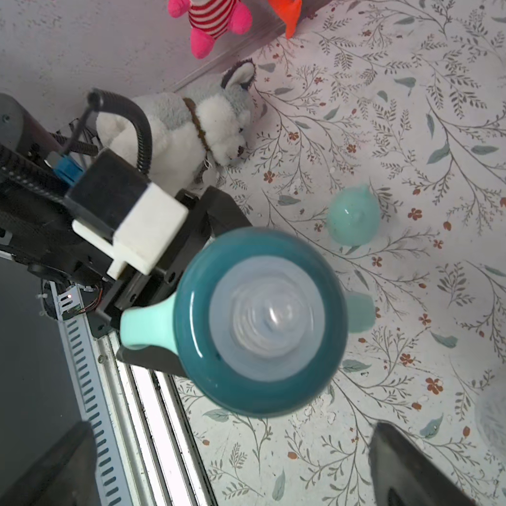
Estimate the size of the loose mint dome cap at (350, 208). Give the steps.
Physical span: about 7.2 cm
Edges: (345, 188), (360, 246)
Span in pixels = sqrt((360 - 345)^2 + (246 - 188)^2) = 60 px
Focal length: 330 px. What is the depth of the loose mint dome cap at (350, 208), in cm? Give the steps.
Distance = focal length * physical span / span in pixels = 330 * 7.2 / 60 = 39.6 cm
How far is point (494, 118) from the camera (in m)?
0.445
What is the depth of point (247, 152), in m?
0.525
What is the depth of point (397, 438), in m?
0.085
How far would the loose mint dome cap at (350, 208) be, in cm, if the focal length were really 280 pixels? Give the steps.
Distance = focal length * physical span / span in pixels = 280 * 7.2 / 60 = 33.6 cm
